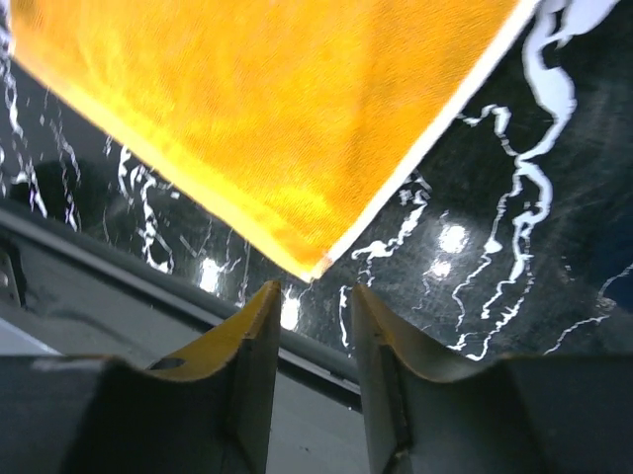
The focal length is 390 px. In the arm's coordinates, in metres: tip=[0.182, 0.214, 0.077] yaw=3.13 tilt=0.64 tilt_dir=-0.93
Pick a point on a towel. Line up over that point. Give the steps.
Towel: at (289, 113)
Spot straight below the gripper: (369, 235)
Error right in the image: about -0.040 m
Error up in the image: about 0.063 m
Image right, in the arm's axes = (cos(yaw), sin(yaw)) = (cos(3.13), sin(3.13)) = (-1.000, 0.012)
Image up, in the arm's axes = (-sin(yaw), cos(yaw)) = (-0.012, -1.000)
Move = error right * image right + error up * image up = -0.040 * (-1.000, 0.012) + 0.063 * (-0.012, -1.000) = (0.039, -0.063) m
Goal = tip + move = (0.182, 0.214) + (0.039, -0.063) = (0.221, 0.151) m
Length of the move = sqrt(0.039^2 + (-0.063)^2) = 0.074 m
Lined up before the move (within 0.02 m)? 0.074 >= 0.02, so no
